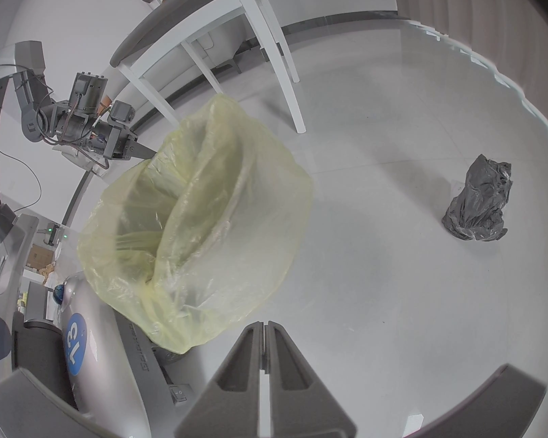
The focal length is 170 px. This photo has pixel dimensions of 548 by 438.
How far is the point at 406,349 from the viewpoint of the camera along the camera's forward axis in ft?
0.64

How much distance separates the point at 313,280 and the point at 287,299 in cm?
6.0

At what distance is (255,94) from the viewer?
0.73 metres

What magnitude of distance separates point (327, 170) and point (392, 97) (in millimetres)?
371

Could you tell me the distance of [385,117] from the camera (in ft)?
1.33

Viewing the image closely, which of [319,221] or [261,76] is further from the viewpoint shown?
[261,76]

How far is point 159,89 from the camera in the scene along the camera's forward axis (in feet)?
3.20

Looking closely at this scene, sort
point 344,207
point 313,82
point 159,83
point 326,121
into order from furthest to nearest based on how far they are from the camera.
point 159,83, point 313,82, point 326,121, point 344,207

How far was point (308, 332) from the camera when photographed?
26.6 centimetres

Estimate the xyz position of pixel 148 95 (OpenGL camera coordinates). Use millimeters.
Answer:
(-332, 347, -354)

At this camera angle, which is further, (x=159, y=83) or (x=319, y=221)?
(x=159, y=83)

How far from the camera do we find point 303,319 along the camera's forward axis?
0.915 ft

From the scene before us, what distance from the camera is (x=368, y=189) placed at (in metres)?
0.34

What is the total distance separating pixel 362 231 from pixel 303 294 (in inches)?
6.31

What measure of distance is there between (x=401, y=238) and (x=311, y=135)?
35.1 cm

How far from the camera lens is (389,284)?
254 mm

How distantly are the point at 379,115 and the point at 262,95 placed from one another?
515 millimetres

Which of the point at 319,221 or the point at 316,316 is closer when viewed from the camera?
the point at 316,316

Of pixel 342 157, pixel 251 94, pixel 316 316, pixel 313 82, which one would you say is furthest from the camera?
pixel 251 94

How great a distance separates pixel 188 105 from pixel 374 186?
134.8 cm

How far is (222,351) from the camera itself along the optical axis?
0.963 feet

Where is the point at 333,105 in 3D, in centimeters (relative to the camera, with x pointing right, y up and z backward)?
(19.2, 36.3, -50.0)

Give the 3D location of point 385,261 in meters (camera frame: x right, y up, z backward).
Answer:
(0.197, -0.070, -0.273)
